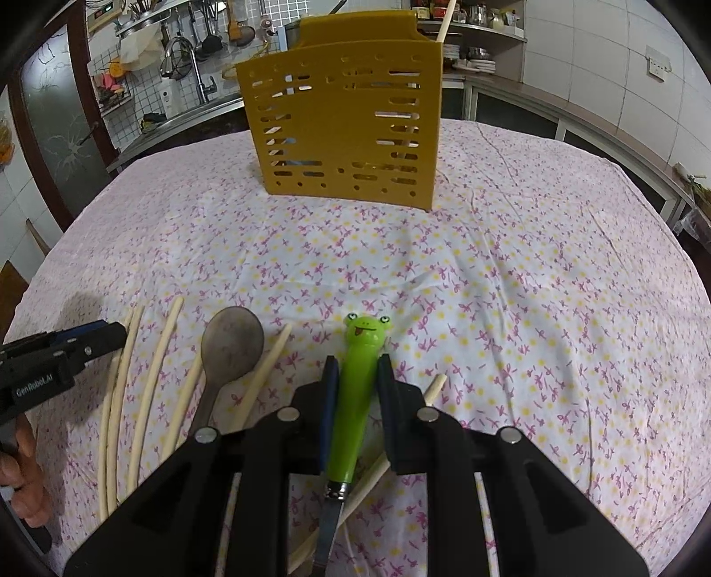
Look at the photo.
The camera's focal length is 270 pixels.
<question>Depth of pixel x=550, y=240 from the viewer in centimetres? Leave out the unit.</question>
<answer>17.2</answer>
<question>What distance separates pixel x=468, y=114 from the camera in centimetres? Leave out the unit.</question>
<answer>103.1</answer>
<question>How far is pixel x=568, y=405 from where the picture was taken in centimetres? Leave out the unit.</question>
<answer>10.0</answer>
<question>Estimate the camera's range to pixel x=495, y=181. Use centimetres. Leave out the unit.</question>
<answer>22.7</answer>
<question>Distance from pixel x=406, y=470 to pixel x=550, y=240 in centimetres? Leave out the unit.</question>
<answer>19.7</answer>
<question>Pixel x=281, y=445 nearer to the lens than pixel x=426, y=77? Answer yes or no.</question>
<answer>Yes</answer>
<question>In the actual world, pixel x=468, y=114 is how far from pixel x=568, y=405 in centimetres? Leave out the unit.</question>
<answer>137.7</answer>
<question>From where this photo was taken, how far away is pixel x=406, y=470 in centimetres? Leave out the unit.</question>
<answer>6.5</answer>
